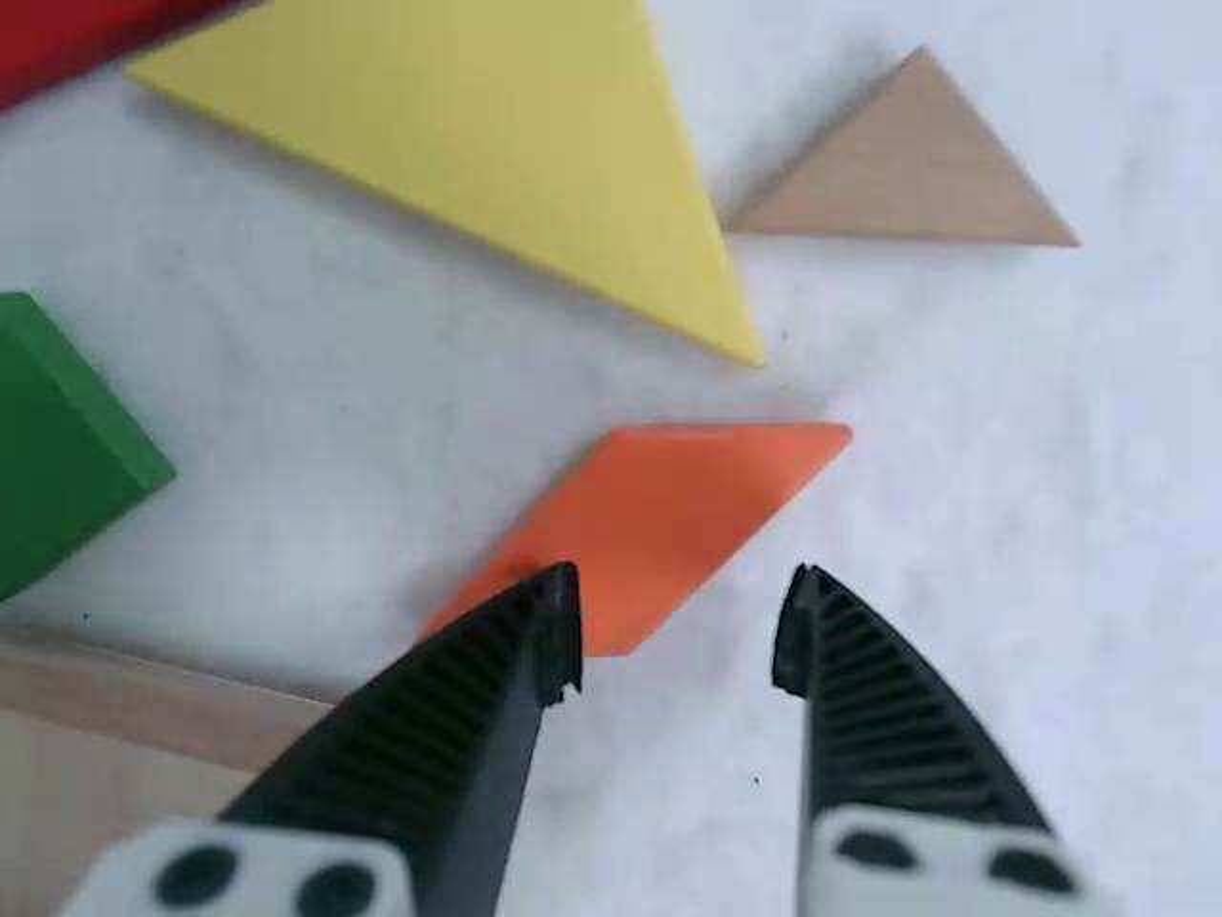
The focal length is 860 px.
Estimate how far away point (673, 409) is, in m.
0.131
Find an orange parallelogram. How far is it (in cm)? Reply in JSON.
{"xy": [659, 512], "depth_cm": 13.0}
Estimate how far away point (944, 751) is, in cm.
9.0
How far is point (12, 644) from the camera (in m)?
0.147
